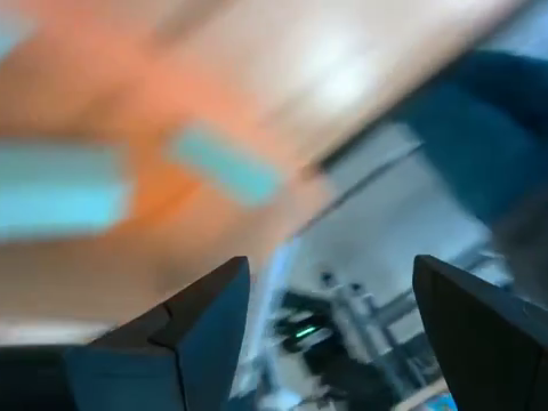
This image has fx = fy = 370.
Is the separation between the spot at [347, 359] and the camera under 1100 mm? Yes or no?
Yes
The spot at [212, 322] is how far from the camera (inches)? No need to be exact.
3 in
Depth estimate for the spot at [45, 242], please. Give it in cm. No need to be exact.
21 cm
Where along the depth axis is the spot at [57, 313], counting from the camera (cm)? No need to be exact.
20 cm
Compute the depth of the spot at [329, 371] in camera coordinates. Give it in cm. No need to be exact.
44 cm
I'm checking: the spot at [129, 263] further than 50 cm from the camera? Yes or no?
No
